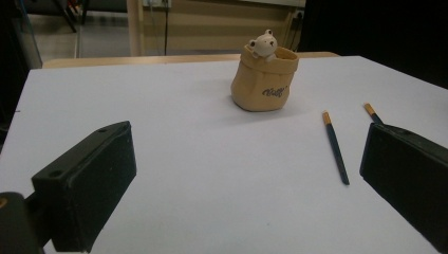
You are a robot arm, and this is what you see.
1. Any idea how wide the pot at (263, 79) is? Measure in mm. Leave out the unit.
72
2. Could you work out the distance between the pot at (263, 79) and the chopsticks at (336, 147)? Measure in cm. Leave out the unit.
12.0
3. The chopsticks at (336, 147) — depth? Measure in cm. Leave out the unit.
27.1
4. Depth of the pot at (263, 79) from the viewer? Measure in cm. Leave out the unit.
29.4
